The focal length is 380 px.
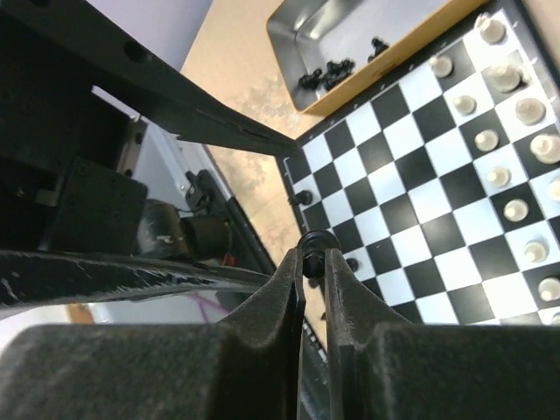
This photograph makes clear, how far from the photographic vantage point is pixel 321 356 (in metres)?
0.443

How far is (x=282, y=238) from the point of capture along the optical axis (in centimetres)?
48.1

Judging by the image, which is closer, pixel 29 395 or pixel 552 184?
pixel 29 395

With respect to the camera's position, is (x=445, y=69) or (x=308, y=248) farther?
(x=445, y=69)

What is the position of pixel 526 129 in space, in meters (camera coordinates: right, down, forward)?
(0.183, -0.060, 0.264)

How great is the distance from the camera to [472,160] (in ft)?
0.963

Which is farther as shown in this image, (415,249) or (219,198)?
(219,198)

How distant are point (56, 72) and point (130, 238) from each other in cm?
8.4

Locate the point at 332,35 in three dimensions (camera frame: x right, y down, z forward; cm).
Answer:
(5.7, -18.5, 40.0)

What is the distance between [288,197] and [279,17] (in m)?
0.197

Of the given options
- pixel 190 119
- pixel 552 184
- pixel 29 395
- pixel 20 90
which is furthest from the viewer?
pixel 552 184

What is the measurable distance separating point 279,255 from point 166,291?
13.16 inches

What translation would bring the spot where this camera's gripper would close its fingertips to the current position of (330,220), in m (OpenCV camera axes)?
(0.041, -0.006, 0.254)

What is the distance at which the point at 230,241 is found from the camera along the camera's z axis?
527mm

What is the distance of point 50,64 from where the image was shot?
0.147 meters

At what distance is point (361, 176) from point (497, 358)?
349 millimetres

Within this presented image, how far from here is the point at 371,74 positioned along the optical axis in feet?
1.110

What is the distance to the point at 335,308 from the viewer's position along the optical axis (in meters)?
0.085

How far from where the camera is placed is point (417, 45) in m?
0.311

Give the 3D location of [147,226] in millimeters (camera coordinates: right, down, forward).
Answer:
(-147, 18, 444)

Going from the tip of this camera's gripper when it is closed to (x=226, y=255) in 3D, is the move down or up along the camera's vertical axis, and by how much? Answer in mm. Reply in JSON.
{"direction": "down", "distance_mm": 46}

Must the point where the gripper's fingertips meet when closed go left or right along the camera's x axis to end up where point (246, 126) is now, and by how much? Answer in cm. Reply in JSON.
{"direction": "left", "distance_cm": 2.8}

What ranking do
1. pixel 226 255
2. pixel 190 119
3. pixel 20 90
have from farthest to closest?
pixel 226 255, pixel 190 119, pixel 20 90

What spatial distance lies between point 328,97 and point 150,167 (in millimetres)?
433

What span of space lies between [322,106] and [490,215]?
186 mm

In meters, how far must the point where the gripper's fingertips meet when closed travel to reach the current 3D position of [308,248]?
0.010

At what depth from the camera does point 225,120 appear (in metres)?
0.165
